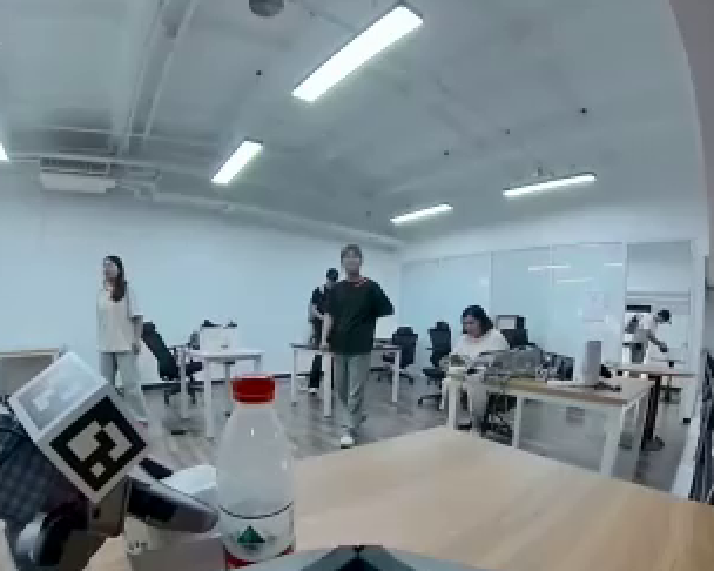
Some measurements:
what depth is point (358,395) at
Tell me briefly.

3.1 m or so.

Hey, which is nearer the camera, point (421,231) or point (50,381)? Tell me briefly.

I'd say point (50,381).

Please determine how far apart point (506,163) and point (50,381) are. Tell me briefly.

Straight line: 5.8 m.

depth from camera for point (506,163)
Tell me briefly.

The camera is 5.1 m from point (506,163).

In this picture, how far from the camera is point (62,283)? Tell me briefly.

I'd estimate 4.2 m.

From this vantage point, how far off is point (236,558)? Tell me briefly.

Roughly 0.2 m.

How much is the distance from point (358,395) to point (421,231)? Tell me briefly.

~4.1 m

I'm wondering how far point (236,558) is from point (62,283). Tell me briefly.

Around 5.6 m, point to point.

